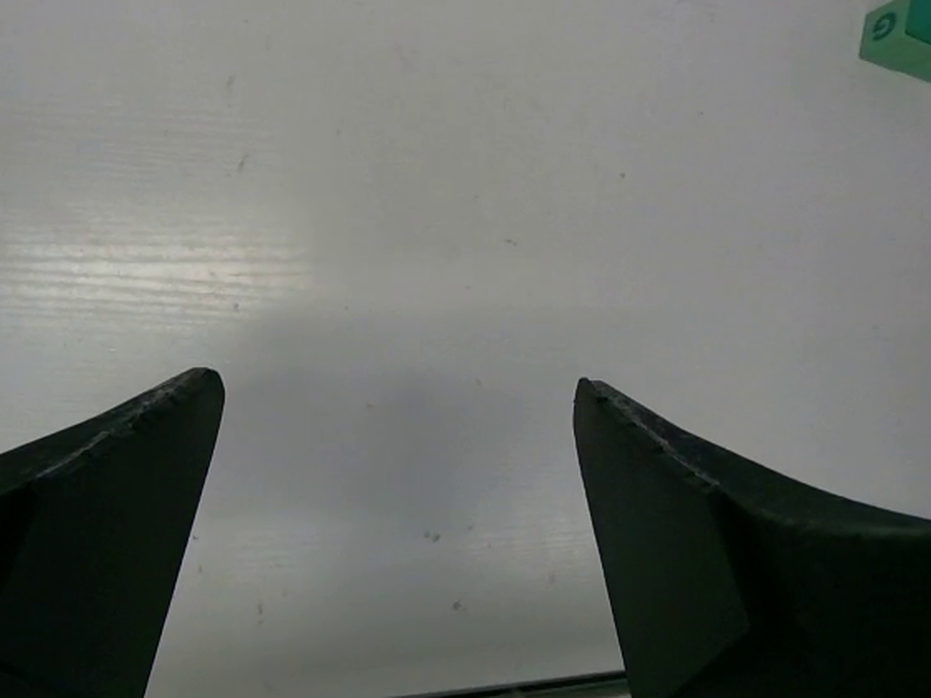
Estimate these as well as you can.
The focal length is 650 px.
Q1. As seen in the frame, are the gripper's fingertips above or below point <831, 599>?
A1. Above.

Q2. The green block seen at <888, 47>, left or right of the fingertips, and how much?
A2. 28.4cm to the right.

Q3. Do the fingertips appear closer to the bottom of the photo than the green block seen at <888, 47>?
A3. Yes.

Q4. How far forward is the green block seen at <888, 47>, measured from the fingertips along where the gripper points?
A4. 29.0cm.

